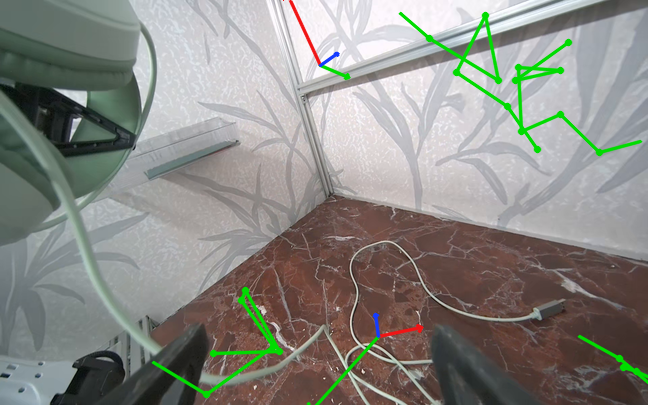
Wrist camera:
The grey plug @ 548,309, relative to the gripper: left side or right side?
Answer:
Right
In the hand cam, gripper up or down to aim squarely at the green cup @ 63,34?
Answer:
Up
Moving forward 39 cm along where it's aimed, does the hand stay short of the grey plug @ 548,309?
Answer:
No
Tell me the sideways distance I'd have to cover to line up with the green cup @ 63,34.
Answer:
Left by 14.8 cm
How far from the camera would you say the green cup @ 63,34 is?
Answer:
Approx. 13.6 cm
